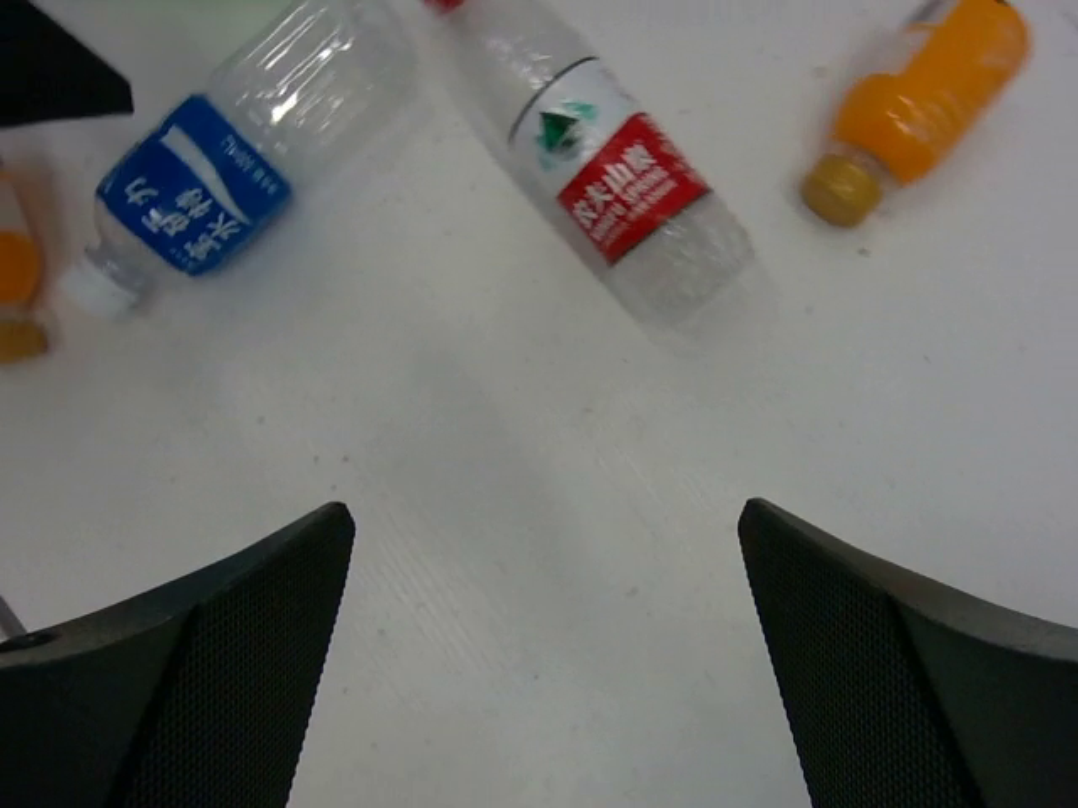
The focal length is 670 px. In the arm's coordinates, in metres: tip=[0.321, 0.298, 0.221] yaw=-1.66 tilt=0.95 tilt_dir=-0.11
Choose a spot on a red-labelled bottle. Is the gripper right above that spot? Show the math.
Red-labelled bottle: at (627, 182)
Spot straight below the gripper: (536, 474)
Offset right in the picture ≈ 0.041 m
Offset up in the picture ≈ 0.137 m
Picture right, in the arm's axes = (cos(yaw), sin(yaw)) = (cos(-1.66), sin(-1.66)) = (-0.089, -0.996)
Picture up, in the arm's axes = (-sin(yaw), cos(yaw)) = (0.996, -0.089)
Move = offset right * picture right + offset up * picture up = 0.041 * (-0.089, -0.996) + 0.137 * (0.996, -0.089) = (0.133, -0.053) m
Goal = tip + move = (0.321, 0.298) + (0.133, -0.053) = (0.454, 0.245) m
Length of the move = sqrt(0.133^2 + (-0.053)^2) = 0.143 m
Lined up (within 0.02 m)? 0.143 >= 0.02, so no
